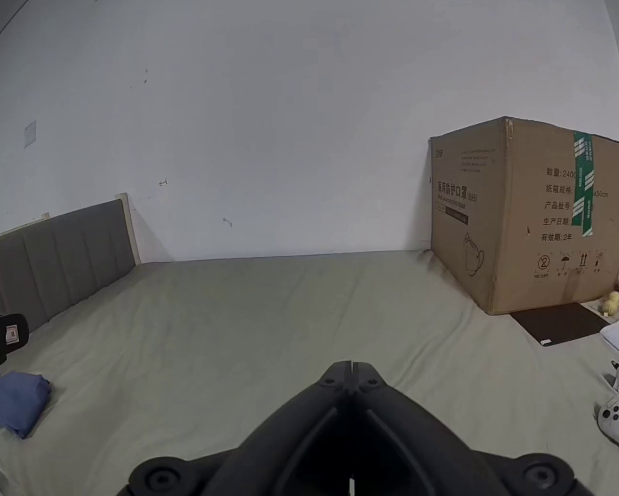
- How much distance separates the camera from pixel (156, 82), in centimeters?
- Its depth is about 109.8 cm.
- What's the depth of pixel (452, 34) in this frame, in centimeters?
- Maybe 86.6 cm.
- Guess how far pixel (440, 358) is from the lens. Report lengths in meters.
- Approximately 0.472 m.
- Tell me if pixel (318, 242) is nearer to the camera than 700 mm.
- nope
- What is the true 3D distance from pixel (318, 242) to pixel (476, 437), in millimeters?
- About 1013 mm.
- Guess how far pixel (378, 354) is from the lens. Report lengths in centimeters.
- 51.7 cm, roughly.
